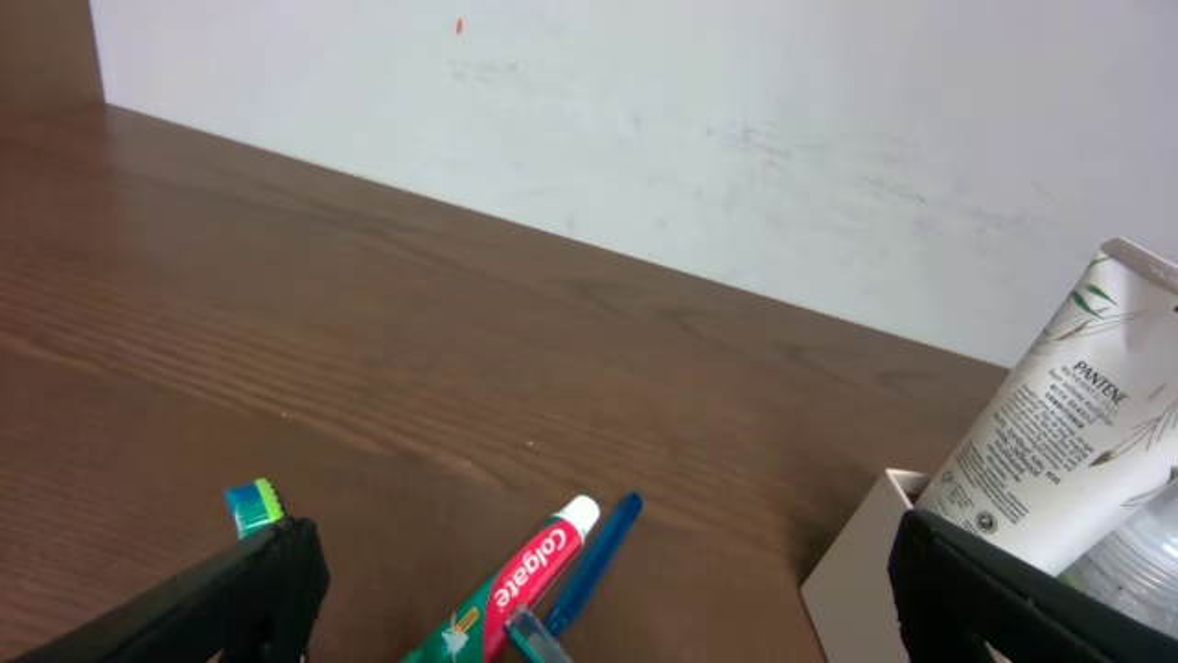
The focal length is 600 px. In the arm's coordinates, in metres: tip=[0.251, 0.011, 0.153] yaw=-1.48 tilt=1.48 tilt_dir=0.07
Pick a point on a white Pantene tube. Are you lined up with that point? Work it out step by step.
White Pantene tube: pixel (1064, 457)
Spot straight below the gripper: below the picture
Error right in the picture ≈ 0.173 m
Error up in the picture ≈ 0.088 m
Picture right, in the arm's axes = (cos(yaw), sin(yaw)) = (cos(-1.48), sin(-1.48)) = (0.091, -0.996)
Picture up, in the arm's axes = (-sin(yaw), cos(yaw)) = (0.996, 0.091)
Move = error right * picture right + error up * picture up = 0.173 * (0.091, -0.996) + 0.088 * (0.996, 0.091) = (0.103, -0.164) m
Target = tip + move = (0.251, 0.011) + (0.103, -0.164) = (0.354, -0.153) m
Distance to move = sqrt(0.103^2 + (-0.164)^2) = 0.194 m
Lined up (within 0.02 m)? 0.194 >= 0.02, so no
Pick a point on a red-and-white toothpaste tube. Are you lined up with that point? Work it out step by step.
Red-and-white toothpaste tube: pixel (508, 588)
Spot straight below the gripper: below the picture
Error right in the picture ≈ 0.006 m
Error up in the picture ≈ 0.096 m
Picture right, in the arm's axes = (cos(yaw), sin(yaw)) = (cos(-1.48), sin(-1.48)) = (0.091, -0.996)
Picture up, in the arm's axes = (-sin(yaw), cos(yaw)) = (0.996, 0.091)
Move = error right * picture right + error up * picture up = 0.006 * (0.091, -0.996) + 0.096 * (0.996, 0.091) = (0.096, 0.003) m
Target = tip + move = (0.251, 0.011) + (0.096, 0.003) = (0.347, 0.014) m
Distance to move = sqrt(0.096^2 + 0.003^2) = 0.096 m
Lined up (within 0.02 m)? 0.096 >= 0.02, so no
